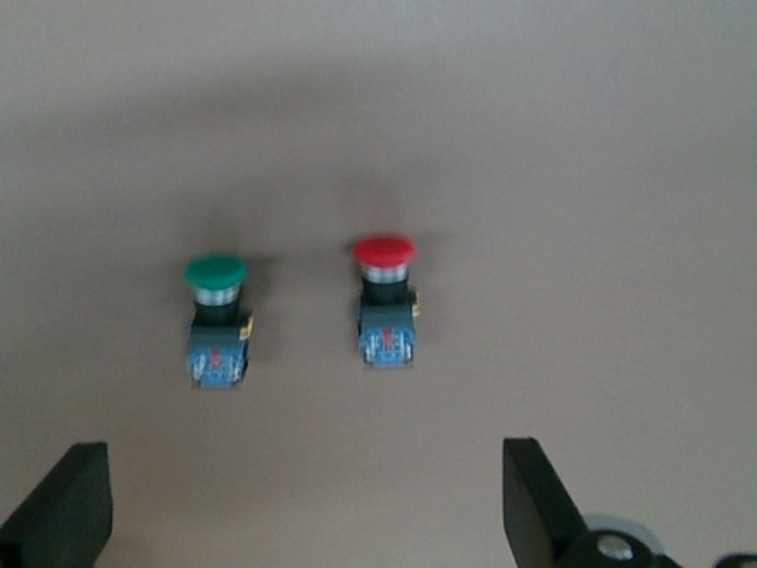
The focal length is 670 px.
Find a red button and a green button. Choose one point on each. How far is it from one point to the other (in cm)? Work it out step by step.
Red button: at (387, 249), depth ≈ 42.3 cm
Green button: at (214, 273), depth ≈ 42.1 cm
Offset in the image plane ≈ 11.0 cm
Depth offset = 42.3 − 42.1 = 0.2 cm
Distance = √(offset in the image plane² + depth offset²) = √(11.0² + 0.2²) = 11.0 cm
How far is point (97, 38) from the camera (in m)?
0.400
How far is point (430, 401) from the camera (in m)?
0.467
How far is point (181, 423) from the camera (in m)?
0.468
